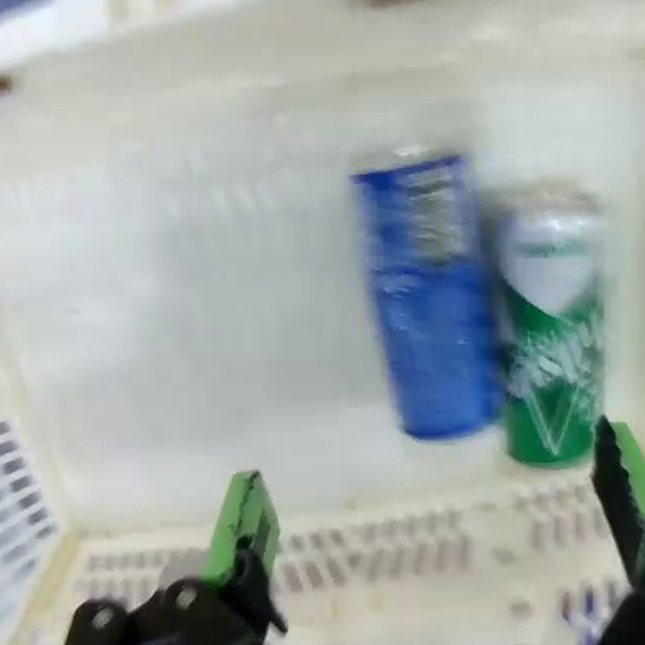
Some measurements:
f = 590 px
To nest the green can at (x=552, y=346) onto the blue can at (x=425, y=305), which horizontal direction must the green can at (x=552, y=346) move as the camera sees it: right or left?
left

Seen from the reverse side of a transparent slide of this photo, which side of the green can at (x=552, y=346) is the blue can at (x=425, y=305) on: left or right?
right

